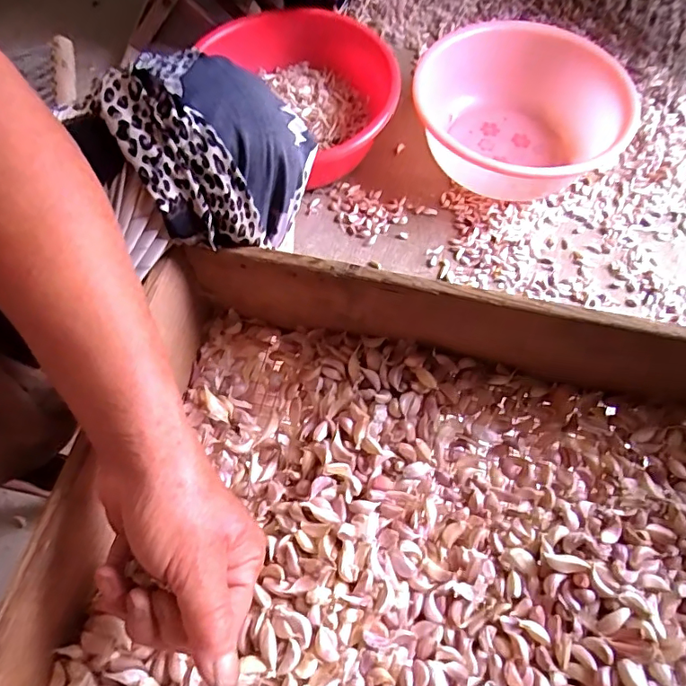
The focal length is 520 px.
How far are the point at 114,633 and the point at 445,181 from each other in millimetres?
833

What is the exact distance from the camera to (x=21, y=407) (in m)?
0.335

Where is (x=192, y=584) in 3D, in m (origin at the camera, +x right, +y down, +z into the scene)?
(-0.073, 0.118, 0.250)

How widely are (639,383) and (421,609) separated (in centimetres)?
23.1

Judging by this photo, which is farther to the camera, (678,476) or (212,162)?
(678,476)

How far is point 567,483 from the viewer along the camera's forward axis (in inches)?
15.20

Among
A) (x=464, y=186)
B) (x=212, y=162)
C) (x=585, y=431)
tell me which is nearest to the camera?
(x=212, y=162)

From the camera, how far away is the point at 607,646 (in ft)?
1.076

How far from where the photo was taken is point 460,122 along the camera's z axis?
3.271 ft

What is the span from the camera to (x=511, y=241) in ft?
2.815

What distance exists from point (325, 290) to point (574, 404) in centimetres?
21.8

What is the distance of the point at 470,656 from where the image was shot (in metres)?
0.332

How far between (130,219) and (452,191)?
27.93 inches

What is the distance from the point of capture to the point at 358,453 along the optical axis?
15.20 inches

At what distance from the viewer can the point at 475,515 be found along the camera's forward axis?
37.9cm

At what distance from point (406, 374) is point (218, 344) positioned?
160 millimetres

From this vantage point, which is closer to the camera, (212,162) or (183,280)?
(212,162)

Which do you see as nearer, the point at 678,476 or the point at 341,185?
the point at 678,476

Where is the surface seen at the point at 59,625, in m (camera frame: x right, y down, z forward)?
(-0.170, 0.170, 0.310)

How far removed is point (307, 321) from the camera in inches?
16.79

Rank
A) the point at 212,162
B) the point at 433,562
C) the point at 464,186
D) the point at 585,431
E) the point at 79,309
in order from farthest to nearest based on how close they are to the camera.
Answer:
the point at 464,186 > the point at 585,431 > the point at 433,562 > the point at 212,162 > the point at 79,309

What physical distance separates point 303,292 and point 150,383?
0.471 ft

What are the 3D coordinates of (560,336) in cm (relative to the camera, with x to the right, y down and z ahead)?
(15.2, -0.5, 35.9)
